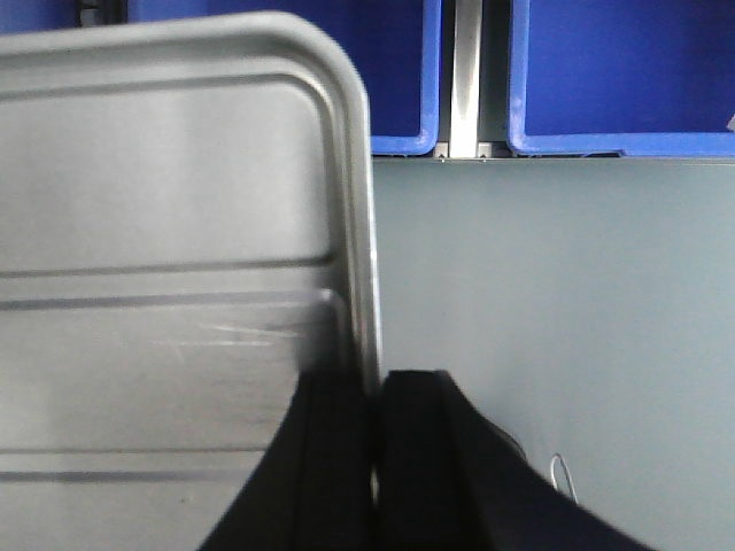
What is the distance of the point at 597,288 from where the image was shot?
92.8cm

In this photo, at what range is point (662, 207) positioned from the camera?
892mm

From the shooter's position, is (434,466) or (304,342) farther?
(304,342)

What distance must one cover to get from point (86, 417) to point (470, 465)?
9.8 cm

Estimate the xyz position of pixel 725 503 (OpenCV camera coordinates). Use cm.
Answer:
(58.5, 40.4, 93.6)

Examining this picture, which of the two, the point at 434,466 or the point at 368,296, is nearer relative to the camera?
the point at 434,466

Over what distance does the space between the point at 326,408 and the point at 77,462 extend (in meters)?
0.078

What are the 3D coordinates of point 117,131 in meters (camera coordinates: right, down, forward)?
(-0.051, -0.026, 0.117)

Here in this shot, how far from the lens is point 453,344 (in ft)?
3.106

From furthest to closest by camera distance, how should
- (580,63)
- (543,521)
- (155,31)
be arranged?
(580,63)
(155,31)
(543,521)

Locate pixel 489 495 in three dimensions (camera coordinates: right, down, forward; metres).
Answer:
(0.016, 0.031, 0.074)

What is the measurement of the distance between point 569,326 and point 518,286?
0.341ft

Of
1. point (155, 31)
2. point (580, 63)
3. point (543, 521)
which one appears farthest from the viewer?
point (580, 63)

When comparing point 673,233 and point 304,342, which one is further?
point 673,233

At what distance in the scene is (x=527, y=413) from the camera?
0.946 m

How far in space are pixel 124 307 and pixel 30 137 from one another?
0.132ft

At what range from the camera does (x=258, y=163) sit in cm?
11.7

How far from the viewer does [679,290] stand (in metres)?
0.919

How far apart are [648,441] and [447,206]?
0.504 m

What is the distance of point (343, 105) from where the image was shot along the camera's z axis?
11.7 cm

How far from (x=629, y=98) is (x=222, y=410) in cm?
79.5

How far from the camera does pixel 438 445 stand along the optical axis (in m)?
0.093

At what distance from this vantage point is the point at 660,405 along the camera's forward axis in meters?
0.929
